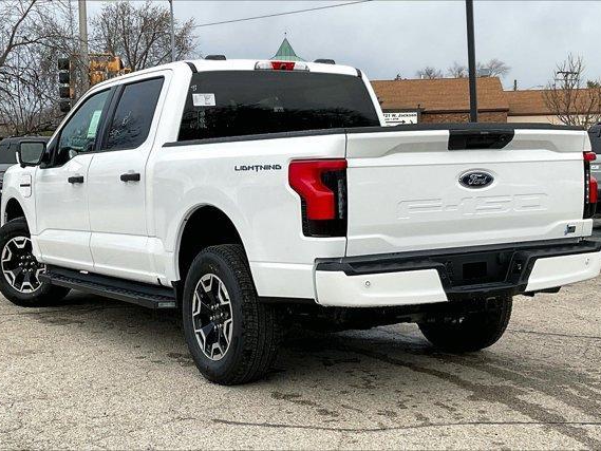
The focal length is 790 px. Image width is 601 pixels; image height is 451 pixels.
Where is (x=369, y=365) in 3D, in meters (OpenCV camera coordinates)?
(0.45, 0.93, 5.22)

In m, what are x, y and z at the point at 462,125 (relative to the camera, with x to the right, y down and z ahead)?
(0.85, -0.53, 4.18)

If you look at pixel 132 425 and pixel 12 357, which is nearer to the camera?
pixel 132 425

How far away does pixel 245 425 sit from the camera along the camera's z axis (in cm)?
403

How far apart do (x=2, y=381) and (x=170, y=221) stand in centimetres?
143

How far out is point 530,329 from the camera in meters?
6.44

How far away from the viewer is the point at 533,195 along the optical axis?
14.7 feet

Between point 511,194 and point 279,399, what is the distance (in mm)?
1737

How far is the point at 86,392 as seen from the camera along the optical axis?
463cm

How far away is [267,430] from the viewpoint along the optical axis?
3950 mm

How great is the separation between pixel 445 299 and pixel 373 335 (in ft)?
7.19

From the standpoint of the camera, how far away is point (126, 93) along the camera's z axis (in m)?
5.93

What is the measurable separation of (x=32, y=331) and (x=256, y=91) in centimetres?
268

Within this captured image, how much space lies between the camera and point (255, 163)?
4.23 meters

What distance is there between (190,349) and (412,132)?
6.49 ft

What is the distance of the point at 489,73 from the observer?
209 feet

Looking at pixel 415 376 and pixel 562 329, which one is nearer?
pixel 415 376

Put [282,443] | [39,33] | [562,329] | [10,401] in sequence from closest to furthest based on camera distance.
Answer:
[282,443]
[10,401]
[562,329]
[39,33]

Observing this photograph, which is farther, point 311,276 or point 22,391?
point 22,391

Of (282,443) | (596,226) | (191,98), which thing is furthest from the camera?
(596,226)

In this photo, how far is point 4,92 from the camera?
1074 inches

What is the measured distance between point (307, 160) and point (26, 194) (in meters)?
3.99

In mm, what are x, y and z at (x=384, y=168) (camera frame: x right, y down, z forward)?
(427, -289, 3990)
